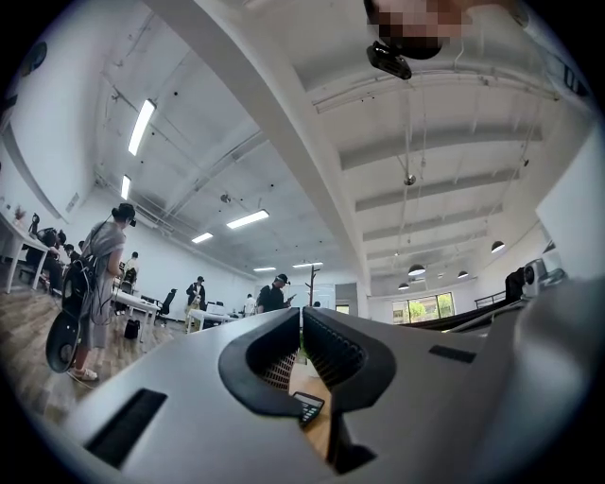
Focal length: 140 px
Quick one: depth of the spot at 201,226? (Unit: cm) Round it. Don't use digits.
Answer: Four hundred seventy-nine centimetres.
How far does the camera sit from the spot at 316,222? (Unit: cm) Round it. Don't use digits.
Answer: Four hundred thirty-five centimetres.
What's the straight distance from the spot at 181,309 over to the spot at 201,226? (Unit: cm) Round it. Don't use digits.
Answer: Three hundred twenty-seven centimetres.
